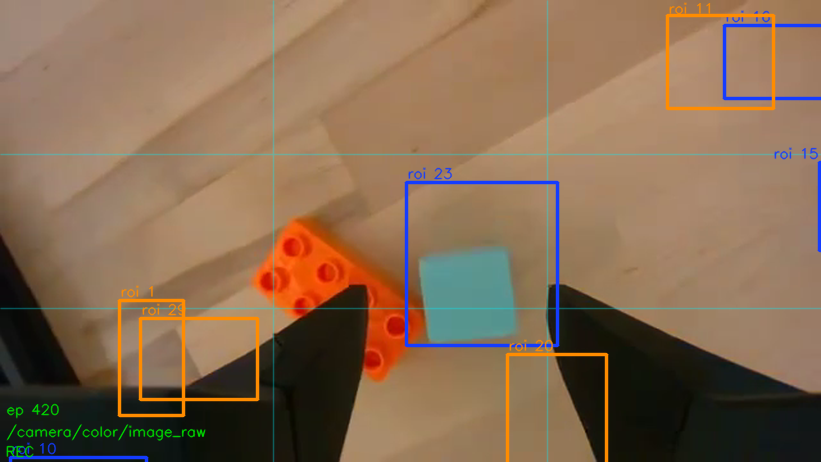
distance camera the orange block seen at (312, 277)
158 millimetres
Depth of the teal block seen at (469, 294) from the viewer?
143 millimetres
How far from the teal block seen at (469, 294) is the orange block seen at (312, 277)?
60 millimetres
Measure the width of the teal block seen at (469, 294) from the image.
30 millimetres
